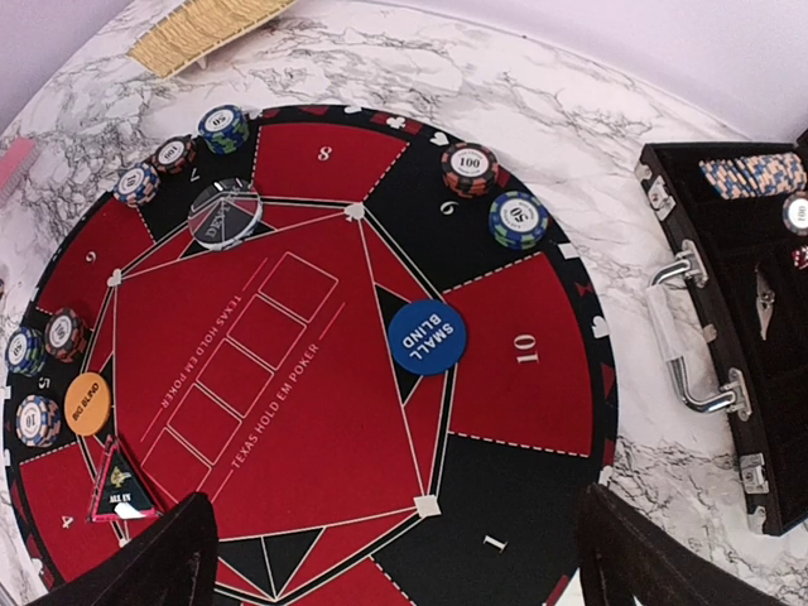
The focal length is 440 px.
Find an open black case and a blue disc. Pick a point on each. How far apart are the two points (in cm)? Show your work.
Open black case: at (745, 317), depth ≈ 22.2 cm
Blue disc: at (428, 336), depth ≈ 26.7 cm
Gap in the image plane ≈ 20.9 cm
Depth gap = 26.7 - 22.2 = 4.5 cm
Distance = √(gap in the image plane² + depth gap²) = √(20.9² + 4.5²) = 21.4 cm
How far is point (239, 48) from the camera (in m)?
0.416
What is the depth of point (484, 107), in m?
0.348
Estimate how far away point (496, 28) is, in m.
0.398
